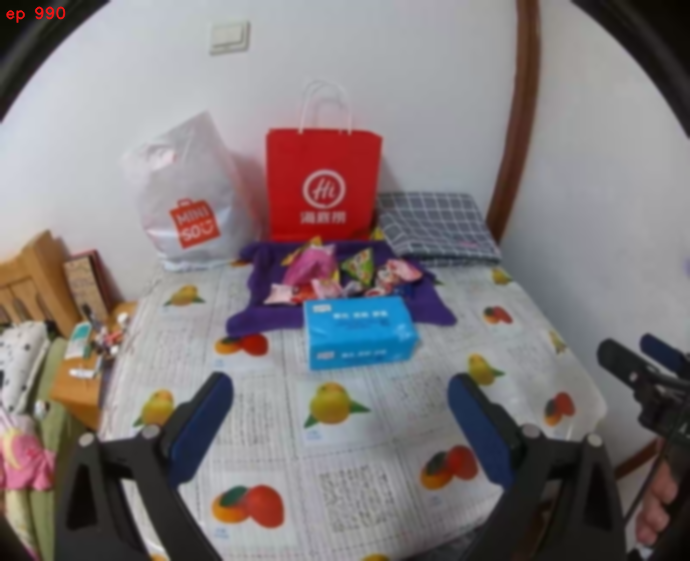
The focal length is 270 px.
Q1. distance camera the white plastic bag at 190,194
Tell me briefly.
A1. About 404 millimeters from the camera.

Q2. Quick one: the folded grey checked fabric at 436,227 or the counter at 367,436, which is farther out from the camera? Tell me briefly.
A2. Probably the folded grey checked fabric.

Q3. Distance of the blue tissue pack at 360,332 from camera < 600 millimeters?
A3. yes

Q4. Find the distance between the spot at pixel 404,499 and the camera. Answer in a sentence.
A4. The spot at pixel 404,499 sits about 234 millimeters away.

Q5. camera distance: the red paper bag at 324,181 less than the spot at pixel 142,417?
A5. no

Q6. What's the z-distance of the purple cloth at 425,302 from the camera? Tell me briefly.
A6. 449 millimeters or so.

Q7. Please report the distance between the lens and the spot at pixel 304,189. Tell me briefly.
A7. 495 millimeters, roughly.

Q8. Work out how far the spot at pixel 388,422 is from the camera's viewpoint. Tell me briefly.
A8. Approximately 314 millimeters.

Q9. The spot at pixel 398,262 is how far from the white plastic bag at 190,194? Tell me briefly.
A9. Roughly 419 millimeters in a straight line.

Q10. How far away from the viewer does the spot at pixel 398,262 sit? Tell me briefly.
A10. 506 millimeters or so.

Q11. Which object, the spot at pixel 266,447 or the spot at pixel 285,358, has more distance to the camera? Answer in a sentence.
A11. The more distant is the spot at pixel 285,358.

